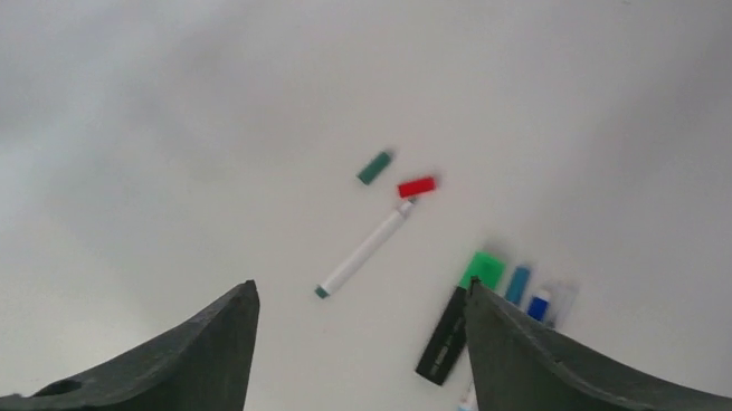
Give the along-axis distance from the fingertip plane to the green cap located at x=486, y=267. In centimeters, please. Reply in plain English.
The approach depth from the fingertips to the green cap located at x=486, y=267 is about 13.2 centimeters.
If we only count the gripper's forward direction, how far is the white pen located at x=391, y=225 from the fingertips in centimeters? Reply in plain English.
Projected onto the approach axis, the distance from the fingertips to the white pen located at x=391, y=225 comes to 17.3 centimeters.
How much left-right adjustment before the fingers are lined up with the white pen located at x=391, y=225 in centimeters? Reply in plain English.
The off-center distance of the white pen located at x=391, y=225 from the gripper centerline is 2.2 centimeters right.
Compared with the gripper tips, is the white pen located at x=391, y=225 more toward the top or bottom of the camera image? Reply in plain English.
The white pen located at x=391, y=225 is nearer the top of the camera image than the gripper tips.
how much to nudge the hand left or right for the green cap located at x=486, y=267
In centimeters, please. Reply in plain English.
To be in line with the green cap located at x=486, y=267, the fingertips should slide 9.3 centimeters right.
